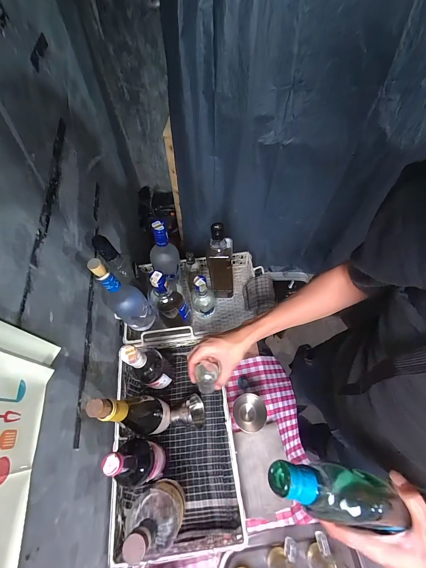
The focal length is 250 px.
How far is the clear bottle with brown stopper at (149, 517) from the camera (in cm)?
44.7
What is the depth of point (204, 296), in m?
0.636
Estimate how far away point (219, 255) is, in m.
0.601
